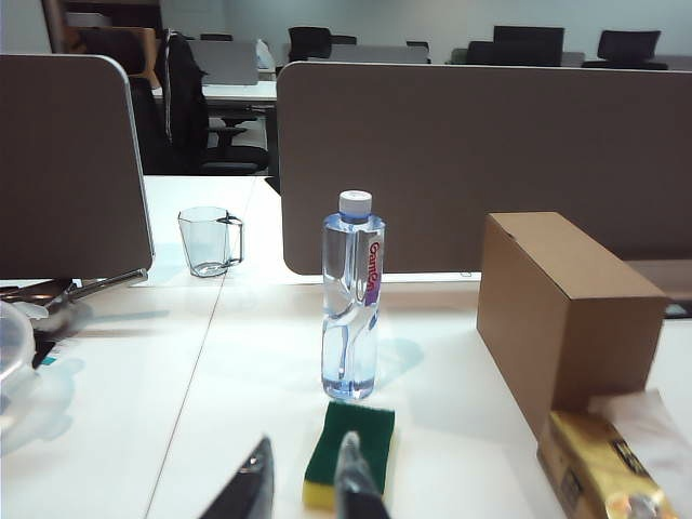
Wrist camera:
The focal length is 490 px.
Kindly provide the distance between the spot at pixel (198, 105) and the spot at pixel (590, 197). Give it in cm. Approx. 267.2 centimetres.
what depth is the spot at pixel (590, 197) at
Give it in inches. Approx. 31.1 inches.
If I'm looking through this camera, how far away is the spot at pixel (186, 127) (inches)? Approx. 112.9 inches.
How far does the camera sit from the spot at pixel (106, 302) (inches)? Approx. 29.4 inches.
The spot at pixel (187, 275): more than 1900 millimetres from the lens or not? No.
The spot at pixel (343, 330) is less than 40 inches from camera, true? Yes.
